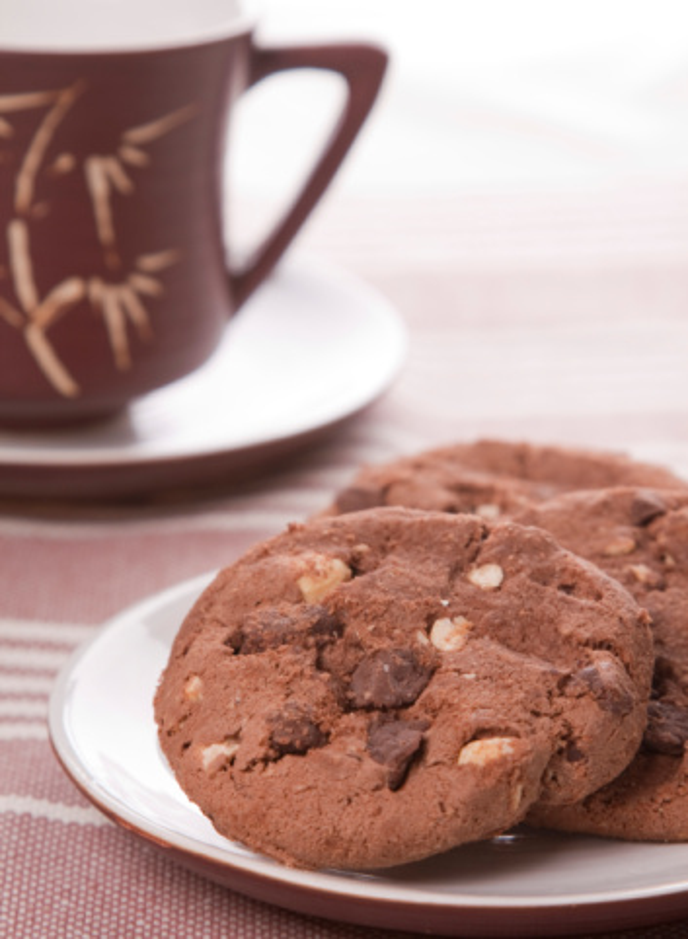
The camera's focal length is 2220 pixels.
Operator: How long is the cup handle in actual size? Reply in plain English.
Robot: Maybe 0.052 metres.
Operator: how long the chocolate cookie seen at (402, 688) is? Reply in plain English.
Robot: 0.062 metres, roughly.
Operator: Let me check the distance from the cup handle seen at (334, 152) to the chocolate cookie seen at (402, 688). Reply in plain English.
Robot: It's about 0.155 metres.
